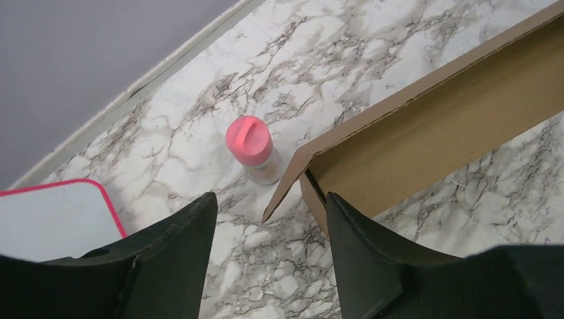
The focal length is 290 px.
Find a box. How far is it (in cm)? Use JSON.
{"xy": [494, 92], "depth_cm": 19.3}
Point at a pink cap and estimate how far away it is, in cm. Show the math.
Location: (247, 135)
Edge pixels: (235, 121), (265, 160)
Apparent size = sqrt((265 - 235)^2 + (160 - 121)^2) = 49 px
Physical size: about 4.7 cm
Depth = focal length * physical size / apparent size = 290 * 4.7 / 49 = 27.8 cm
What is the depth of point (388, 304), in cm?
6.2
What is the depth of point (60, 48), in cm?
34.4
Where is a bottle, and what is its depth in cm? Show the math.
Location: (255, 153)
Edge pixels: (236, 160), (272, 142)
Apparent size = sqrt((272 - 236)^2 + (160 - 142)^2) = 40 px
Physical size: about 3.8 cm
Depth = focal length * physical size / apparent size = 290 * 3.8 / 40 = 27.6 cm
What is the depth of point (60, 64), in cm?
35.7
